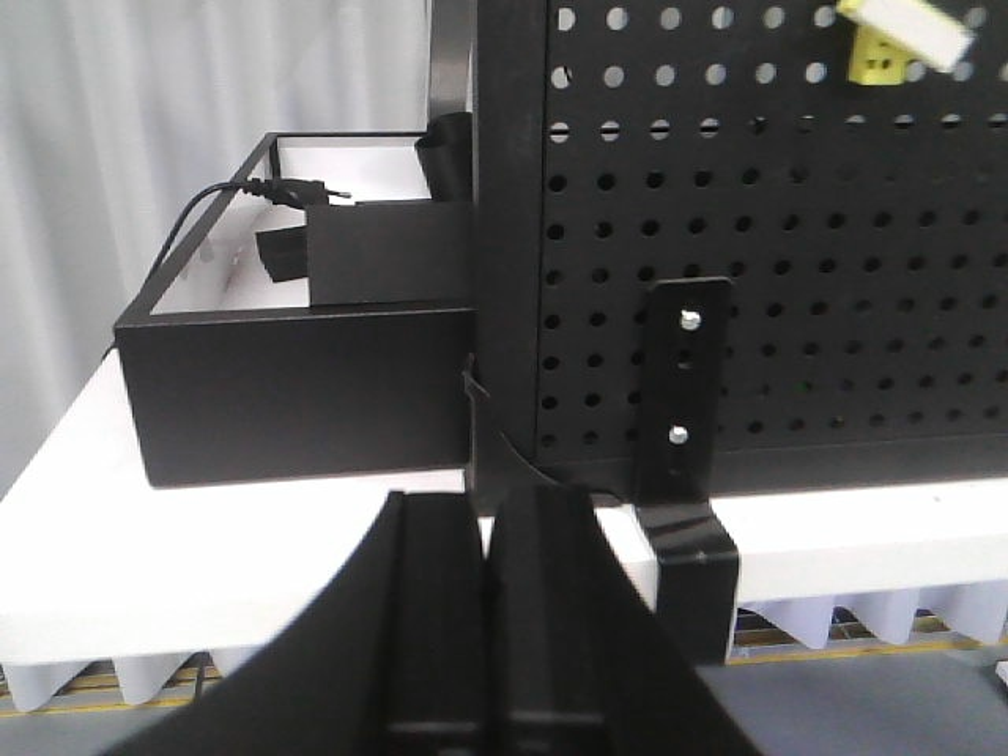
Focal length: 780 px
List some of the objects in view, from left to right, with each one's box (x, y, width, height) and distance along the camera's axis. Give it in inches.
1. black open box: [115, 132, 359, 353], 11.7 in
2. black rectangular block: [307, 200, 165, 106], 12.0 in
3. black metal bracket: [463, 362, 95, 153], 11.4 in
4. black perforated metal panel: [534, 0, 474, 465], 10.4 in
5. black metal bracket: [633, 279, 106, 384], 10.6 in
6. yellow and white clip: [836, 0, 139, 85], 8.8 in

